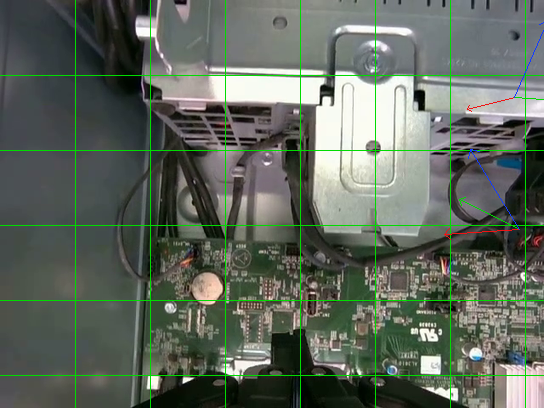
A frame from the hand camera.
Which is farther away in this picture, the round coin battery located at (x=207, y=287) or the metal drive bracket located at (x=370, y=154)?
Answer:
The round coin battery
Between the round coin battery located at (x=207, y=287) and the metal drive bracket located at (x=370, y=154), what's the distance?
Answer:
Approx. 12.9 centimeters
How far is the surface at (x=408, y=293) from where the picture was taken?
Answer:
Approx. 21.7 centimeters
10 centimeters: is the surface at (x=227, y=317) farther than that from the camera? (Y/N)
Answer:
Y
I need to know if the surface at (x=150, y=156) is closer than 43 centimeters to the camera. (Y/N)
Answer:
Y
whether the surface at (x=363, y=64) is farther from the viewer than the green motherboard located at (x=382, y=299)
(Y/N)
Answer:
N
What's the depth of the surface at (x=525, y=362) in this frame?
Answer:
Approx. 21.4 centimeters
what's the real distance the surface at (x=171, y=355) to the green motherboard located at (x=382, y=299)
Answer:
Approx. 14.0 centimeters
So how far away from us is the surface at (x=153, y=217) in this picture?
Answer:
Approx. 22.8 centimeters
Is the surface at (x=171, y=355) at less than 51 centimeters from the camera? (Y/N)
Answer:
Y
